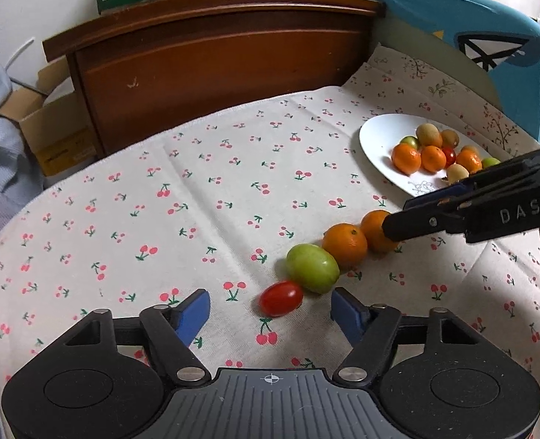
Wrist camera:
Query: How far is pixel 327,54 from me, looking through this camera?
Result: 37.2 cm from the camera.
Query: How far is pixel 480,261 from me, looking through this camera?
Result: 18.3 cm from the camera.
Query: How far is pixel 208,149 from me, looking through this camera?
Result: 27.7 cm from the camera.
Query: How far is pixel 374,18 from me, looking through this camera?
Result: 36.1 cm from the camera.
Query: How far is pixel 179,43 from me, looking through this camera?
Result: 27.0 cm from the camera.
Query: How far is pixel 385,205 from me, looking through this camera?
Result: 23.0 cm from the camera.
